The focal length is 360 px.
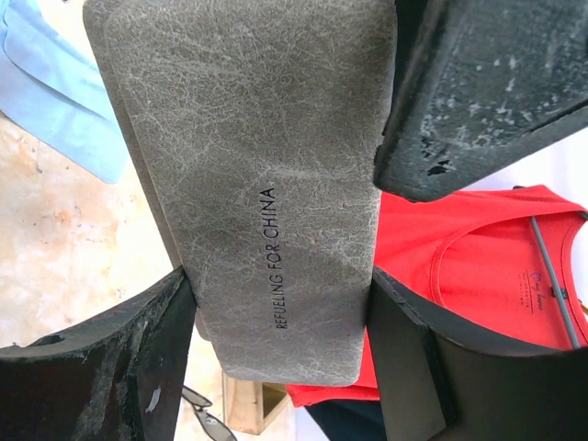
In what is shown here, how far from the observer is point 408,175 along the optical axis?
0.205ft

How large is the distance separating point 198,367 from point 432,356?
41.4cm

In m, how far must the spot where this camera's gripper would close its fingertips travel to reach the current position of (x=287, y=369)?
0.04

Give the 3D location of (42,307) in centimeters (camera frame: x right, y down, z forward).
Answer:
(-19.0, 6.3, 27.0)

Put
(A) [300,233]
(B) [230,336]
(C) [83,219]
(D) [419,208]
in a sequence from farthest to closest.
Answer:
(D) [419,208], (C) [83,219], (B) [230,336], (A) [300,233]

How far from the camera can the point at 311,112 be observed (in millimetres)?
83

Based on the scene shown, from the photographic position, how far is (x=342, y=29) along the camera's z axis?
7.2 centimetres

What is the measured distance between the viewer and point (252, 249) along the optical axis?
0.11 meters

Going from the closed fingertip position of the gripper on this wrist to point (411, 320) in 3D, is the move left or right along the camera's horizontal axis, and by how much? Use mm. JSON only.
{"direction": "right", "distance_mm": 34}

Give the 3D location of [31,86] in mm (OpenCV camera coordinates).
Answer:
(-196, -102, 266)

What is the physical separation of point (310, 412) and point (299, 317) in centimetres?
34.4

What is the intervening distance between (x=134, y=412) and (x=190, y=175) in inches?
2.35

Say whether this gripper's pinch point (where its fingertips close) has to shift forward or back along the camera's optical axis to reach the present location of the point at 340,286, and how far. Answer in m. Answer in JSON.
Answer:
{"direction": "back", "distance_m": 0.029}

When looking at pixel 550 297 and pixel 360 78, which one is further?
pixel 550 297

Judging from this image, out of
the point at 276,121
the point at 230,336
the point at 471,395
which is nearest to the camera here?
the point at 471,395

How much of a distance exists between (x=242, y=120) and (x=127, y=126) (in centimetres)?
3.1

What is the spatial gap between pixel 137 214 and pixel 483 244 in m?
0.44

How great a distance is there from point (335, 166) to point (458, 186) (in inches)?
1.37

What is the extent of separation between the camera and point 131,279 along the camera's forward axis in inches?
13.70

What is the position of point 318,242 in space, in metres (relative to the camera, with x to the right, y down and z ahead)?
(0.007, 0.006, 0.109)

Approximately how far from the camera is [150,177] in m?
0.10

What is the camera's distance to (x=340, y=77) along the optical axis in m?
0.08

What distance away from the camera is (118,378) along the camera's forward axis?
0.247 feet

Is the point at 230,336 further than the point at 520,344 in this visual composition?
Yes

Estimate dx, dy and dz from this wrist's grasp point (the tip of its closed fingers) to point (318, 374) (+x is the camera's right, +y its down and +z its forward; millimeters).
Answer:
(14, 46, 8)

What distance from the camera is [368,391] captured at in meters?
0.37

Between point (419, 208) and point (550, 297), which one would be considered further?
point (419, 208)
